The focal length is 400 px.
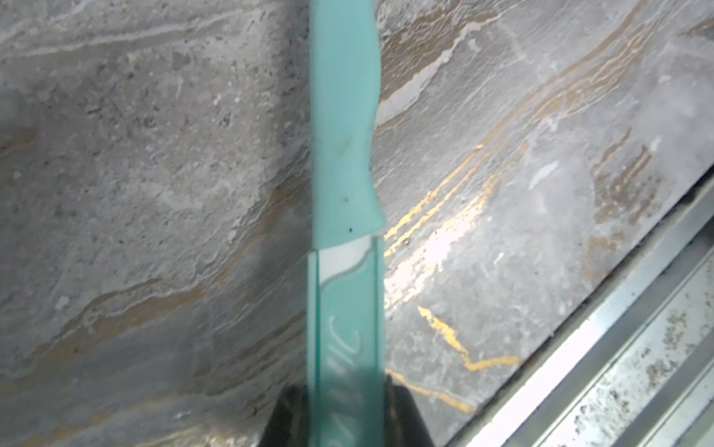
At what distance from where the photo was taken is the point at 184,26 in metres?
0.115

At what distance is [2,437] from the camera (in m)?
0.113

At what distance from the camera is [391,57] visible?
127mm

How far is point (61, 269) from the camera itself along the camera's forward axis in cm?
11.3

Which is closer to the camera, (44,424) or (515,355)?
(44,424)

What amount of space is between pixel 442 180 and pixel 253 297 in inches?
2.76

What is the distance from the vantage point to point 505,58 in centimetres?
13.4

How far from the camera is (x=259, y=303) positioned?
0.124 metres

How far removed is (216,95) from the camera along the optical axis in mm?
118

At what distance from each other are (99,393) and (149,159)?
65 millimetres

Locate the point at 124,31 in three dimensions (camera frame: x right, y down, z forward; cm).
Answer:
(-6.9, -5.3, 11.2)

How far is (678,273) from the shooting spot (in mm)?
153

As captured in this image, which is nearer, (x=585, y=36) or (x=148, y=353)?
(x=148, y=353)

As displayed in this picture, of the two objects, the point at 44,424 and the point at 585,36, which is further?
the point at 585,36

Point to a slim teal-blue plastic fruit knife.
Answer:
(347, 95)

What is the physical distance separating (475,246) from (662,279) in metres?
0.075

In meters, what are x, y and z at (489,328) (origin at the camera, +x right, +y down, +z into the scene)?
(0.045, 0.033, 0.139)

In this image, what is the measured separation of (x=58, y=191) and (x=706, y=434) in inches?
9.17
